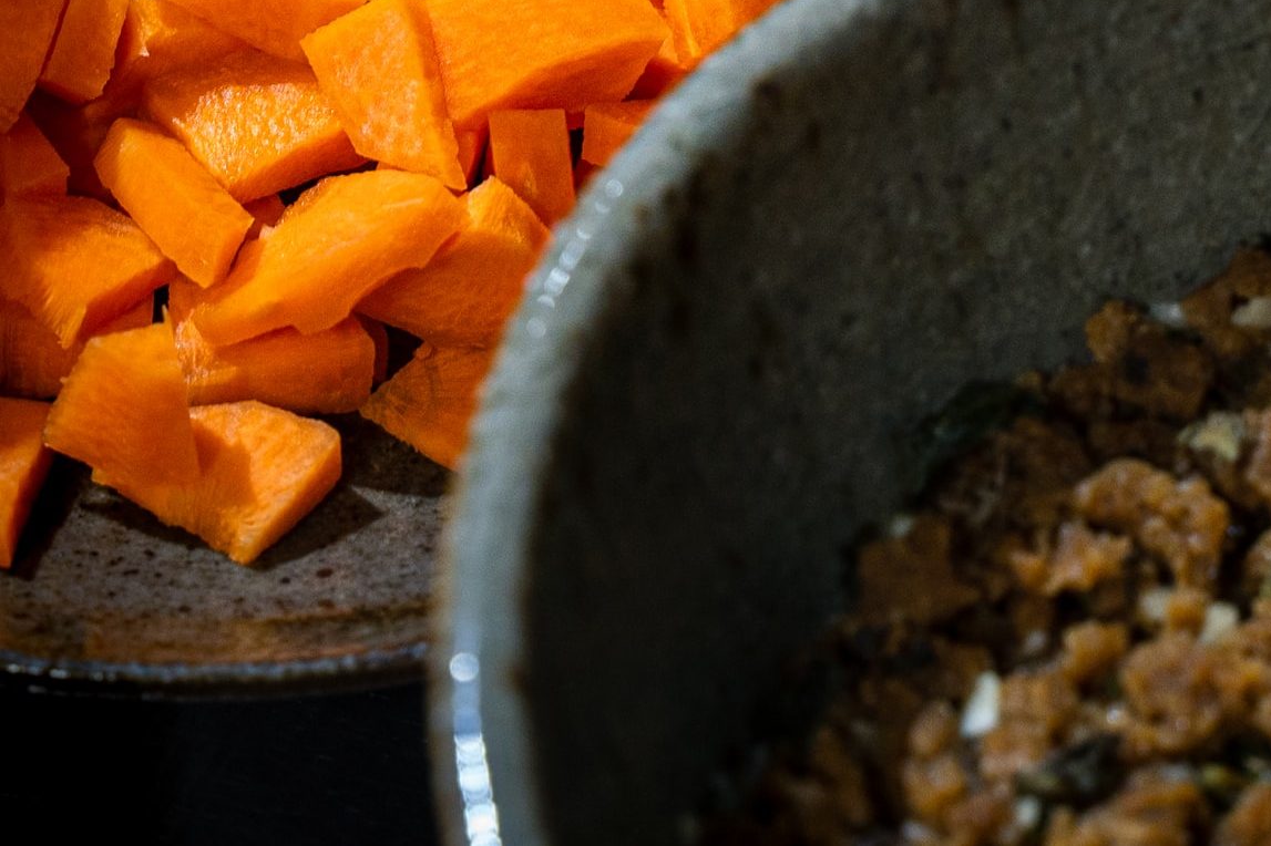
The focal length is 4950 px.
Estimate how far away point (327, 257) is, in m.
0.431
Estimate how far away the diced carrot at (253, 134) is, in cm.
44.3
